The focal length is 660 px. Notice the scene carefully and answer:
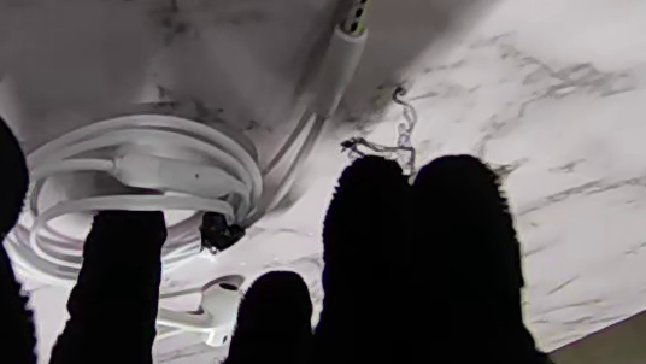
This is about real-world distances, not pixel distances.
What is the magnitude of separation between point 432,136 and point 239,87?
0.206ft

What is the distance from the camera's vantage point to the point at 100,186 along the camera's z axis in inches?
5.22

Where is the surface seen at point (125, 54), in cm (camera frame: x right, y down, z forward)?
(-3.5, -2.2, 11.2)

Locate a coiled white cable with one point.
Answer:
[140,178]

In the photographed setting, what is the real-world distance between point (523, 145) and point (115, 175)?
0.12 m

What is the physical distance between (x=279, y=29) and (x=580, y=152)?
0.408 feet

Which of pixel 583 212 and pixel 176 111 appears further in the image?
pixel 583 212

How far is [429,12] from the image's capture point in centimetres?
12.9

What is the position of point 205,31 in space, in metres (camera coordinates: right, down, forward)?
(-0.021, -0.026, 0.113)

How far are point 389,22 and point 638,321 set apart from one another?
71.2 cm

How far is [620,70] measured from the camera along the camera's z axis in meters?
0.17

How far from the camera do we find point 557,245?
28.8cm

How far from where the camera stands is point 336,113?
150mm

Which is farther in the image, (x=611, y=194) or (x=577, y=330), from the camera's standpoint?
(x=577, y=330)

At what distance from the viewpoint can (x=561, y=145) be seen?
0.20 m

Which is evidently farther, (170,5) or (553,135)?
(553,135)

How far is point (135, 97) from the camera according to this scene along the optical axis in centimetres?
12.2

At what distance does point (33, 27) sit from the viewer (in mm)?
99
